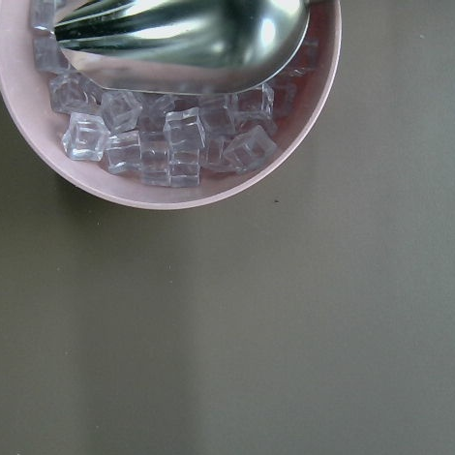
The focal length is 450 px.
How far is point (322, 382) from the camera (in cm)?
35.0
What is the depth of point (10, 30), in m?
0.268
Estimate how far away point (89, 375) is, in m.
0.362
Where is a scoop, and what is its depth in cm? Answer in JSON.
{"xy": [149, 45], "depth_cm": 25.5}
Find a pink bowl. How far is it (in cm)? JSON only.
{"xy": [22, 84], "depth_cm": 27.5}
